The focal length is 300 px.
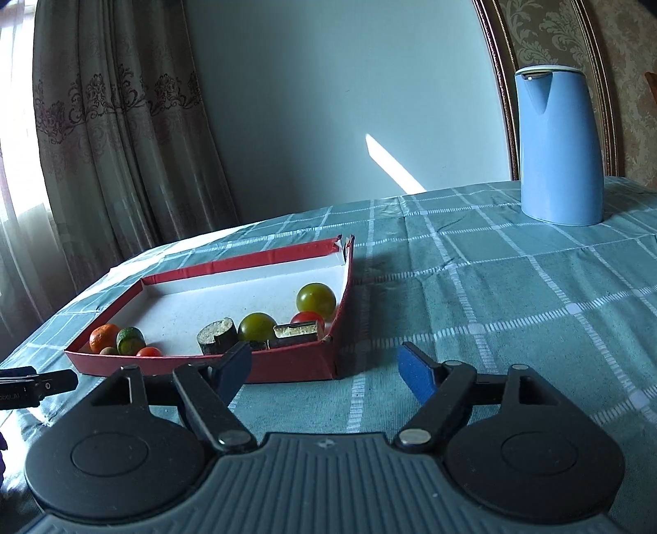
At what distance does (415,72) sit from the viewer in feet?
2.810

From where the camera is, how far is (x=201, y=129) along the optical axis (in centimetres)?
124.7

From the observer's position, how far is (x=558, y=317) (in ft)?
0.613

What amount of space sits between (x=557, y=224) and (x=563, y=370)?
0.295m

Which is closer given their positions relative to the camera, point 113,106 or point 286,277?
point 286,277

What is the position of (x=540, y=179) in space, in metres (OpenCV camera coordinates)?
(0.306, -0.133, 0.344)

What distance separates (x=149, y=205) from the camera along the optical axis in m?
1.034

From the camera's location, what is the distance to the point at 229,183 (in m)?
1.371

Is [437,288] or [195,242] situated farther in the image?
[195,242]

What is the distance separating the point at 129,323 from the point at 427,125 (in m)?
1.023

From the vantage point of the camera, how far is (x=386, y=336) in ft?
0.758

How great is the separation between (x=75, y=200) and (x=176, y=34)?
93.6 centimetres

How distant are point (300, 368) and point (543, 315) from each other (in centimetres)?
19.1

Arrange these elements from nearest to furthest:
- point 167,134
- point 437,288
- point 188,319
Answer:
point 437,288 < point 188,319 < point 167,134

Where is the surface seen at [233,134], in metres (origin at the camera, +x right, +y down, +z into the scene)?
(-0.412, -0.628, 1.251)

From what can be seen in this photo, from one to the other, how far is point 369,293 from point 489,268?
126 mm

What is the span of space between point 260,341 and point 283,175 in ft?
3.704

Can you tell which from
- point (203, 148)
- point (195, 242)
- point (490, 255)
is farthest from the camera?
point (203, 148)

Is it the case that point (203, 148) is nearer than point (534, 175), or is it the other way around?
point (534, 175)

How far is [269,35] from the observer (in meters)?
0.982

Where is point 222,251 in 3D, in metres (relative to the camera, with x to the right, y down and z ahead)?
(-0.191, -0.042, 0.552)

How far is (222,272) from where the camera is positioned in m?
0.388

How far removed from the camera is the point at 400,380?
0.610 feet
